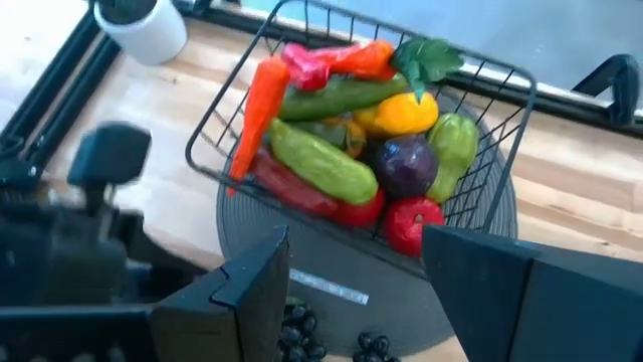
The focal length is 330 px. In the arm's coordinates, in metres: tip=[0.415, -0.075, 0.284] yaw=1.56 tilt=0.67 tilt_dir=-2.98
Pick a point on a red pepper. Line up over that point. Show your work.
Red pepper: at (414, 211)
Going straight down, the gripper lands at: (371, 270)
Error right in the image ≈ 0.047 m
Error up in the image ≈ 0.058 m
Image right, in the arm's axes = (cos(yaw), sin(yaw)) = (cos(1.56), sin(1.56)) = (0.011, 1.000)
Image up, in the arm's axes = (-sin(yaw), cos(yaw)) = (-1.000, 0.011)
Move = error right · image right + error up · image up = 0.047 · (0.011, 1.000) + 0.058 · (-1.000, 0.011) = (-0.057, 0.048) m
Goal = tip + move = (0.415, -0.075) + (-0.057, 0.048) = (0.358, -0.027) m
Distance to move = √((-0.057)² + 0.048²) = 0.075 m
Lined up already (within 0.02 m)? 0.075 ≥ 0.02, so no
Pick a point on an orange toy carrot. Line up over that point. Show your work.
Orange toy carrot: at (268, 85)
Going straight down, the gripper lands at: (371, 270)
Error right in the image ≈ -0.088 m
Error up in the image ≈ 0.163 m
Image right, in the arm's axes = (cos(yaw), sin(yaw)) = (cos(1.56), sin(1.56)) = (0.011, 1.000)
Image up, in the arm's axes = (-sin(yaw), cos(yaw)) = (-1.000, 0.011)
Move = error right · image right + error up · image up = -0.088 · (0.011, 1.000) + 0.163 · (-1.000, 0.011) = (-0.164, -0.086) m
Goal = tip + move = (0.415, -0.075) + (-0.164, -0.086) = (0.251, -0.161) m
Distance to move = √((-0.164)² + (-0.086)²) = 0.185 m
Lined up already (within 0.02 m)? 0.185 ≥ 0.02, so no
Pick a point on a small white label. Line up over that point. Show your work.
Small white label: at (304, 278)
Going straight down, the gripper lands at: (371, 270)
Error right in the image ≈ -0.080 m
Error up in the image ≈ -0.009 m
Image right, in the arm's axes = (cos(yaw), sin(yaw)) = (cos(1.56), sin(1.56)) = (0.011, 1.000)
Image up, in the arm's axes = (-sin(yaw), cos(yaw)) = (-1.000, 0.011)
Move = error right · image right + error up · image up = -0.080 · (0.011, 1.000) + (-0.009) · (-1.000, 0.011) = (0.008, -0.080) m
Goal = tip + move = (0.415, -0.075) + (0.008, -0.080) = (0.423, -0.155) m
Distance to move = √(0.008² + (-0.080)²) = 0.080 m
Lined up already (within 0.02 m)? 0.080 ≥ 0.02, so no
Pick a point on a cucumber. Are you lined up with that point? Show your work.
Cucumber: at (343, 177)
Going straight down, the gripper lands at: (371, 270)
Error right in the image ≈ -0.022 m
Error up in the image ≈ 0.081 m
Image right, in the arm's axes = (cos(yaw), sin(yaw)) = (cos(1.56), sin(1.56)) = (0.011, 1.000)
Image up, in the arm's axes = (-sin(yaw), cos(yaw)) = (-1.000, 0.011)
Move = error right · image right + error up · image up = -0.022 · (0.011, 1.000) + 0.081 · (-1.000, 0.011) = (-0.081, -0.021) m
Goal = tip + move = (0.415, -0.075) + (-0.081, -0.021) = (0.334, -0.096) m
Distance to move = √((-0.081)² + (-0.021)²) = 0.084 m
Lined up (within 0.02 m)? 0.084 ≥ 0.02, so no
